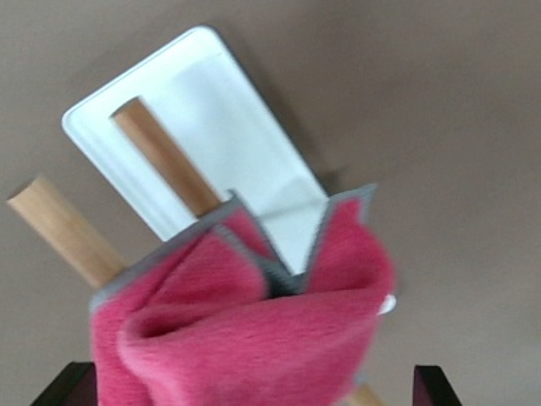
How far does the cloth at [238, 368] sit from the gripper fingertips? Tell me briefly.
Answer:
Looks like 3.4 centimeters.
